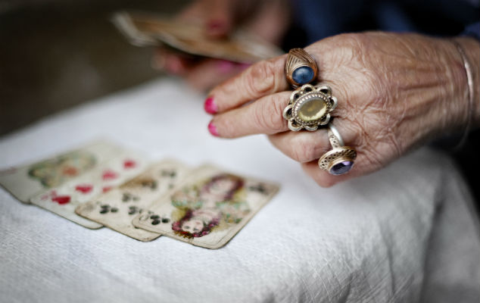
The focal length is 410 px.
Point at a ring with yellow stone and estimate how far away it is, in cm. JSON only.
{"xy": [310, 107], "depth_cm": 20.0}
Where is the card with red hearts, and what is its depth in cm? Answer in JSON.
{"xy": [90, 187], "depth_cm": 23.5}
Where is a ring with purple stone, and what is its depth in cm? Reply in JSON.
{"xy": [337, 154], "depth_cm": 20.2}
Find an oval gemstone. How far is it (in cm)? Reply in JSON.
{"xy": [312, 110], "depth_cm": 20.1}
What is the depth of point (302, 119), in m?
0.203
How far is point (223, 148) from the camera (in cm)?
28.9
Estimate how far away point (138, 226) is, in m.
0.202
